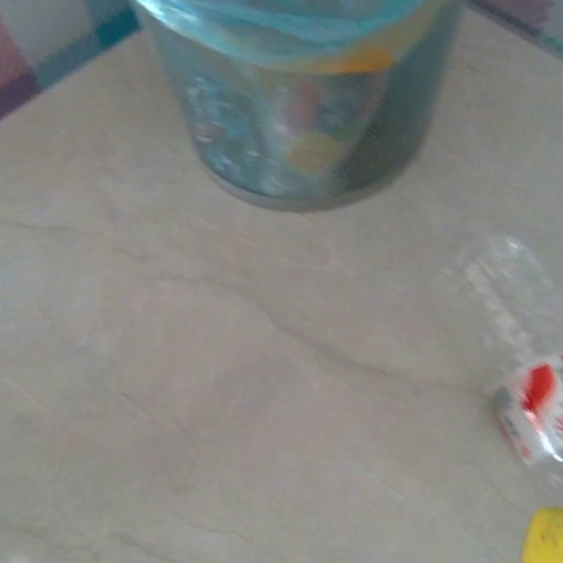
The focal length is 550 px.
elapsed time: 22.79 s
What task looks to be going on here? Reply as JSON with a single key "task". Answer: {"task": "likely picking up litter and putting it in the bin"}
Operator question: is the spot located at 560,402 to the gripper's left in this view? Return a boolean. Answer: False
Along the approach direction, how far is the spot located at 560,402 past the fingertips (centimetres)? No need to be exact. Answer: 18
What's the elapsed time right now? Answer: The elapsed time is 22.79 s.
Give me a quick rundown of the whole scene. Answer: A mesh bin with a thin bluish liner stands at the top of a beige, marble-look surface, with some rubbish visible inside it. Clear crinkled plastic with a red and white printed part lies at the right edge, and part of another item shows in the bottom right corner. Patches of a checked pattern show in the top corners.
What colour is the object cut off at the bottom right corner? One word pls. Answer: Yellow
